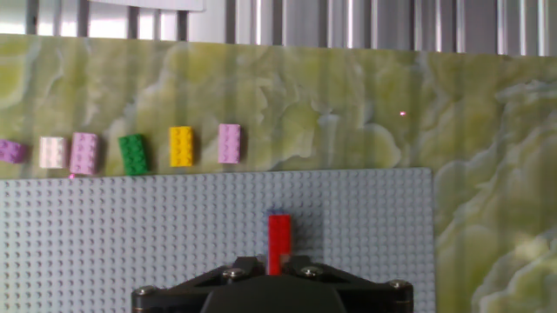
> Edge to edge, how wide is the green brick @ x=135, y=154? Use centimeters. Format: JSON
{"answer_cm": 1.9}
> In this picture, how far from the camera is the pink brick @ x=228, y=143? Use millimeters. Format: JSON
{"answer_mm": 317}
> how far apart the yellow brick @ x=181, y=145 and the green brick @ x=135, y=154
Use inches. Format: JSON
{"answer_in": 1.4}
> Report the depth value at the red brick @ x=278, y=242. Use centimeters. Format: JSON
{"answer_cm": 28.7}
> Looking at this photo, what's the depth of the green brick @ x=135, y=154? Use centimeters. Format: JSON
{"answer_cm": 30.9}
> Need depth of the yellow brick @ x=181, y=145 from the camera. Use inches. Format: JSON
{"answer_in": 12.3}
